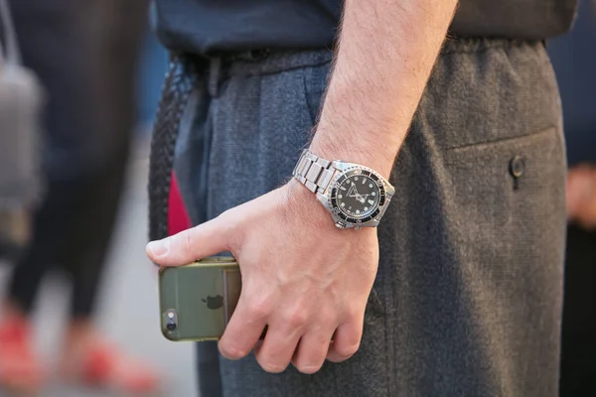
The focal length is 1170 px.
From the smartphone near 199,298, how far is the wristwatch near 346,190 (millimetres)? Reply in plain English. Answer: The direct distance between the smartphone near 199,298 and the wristwatch near 346,190 works out to 151 millimetres.
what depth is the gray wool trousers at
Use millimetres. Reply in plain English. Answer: The estimated depth of the gray wool trousers from the camera is 938 millimetres.
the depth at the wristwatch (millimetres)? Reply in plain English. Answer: The z-distance from the camera to the wristwatch is 865 millimetres.
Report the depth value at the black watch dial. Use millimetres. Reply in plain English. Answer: The scene depth at the black watch dial is 871 millimetres.
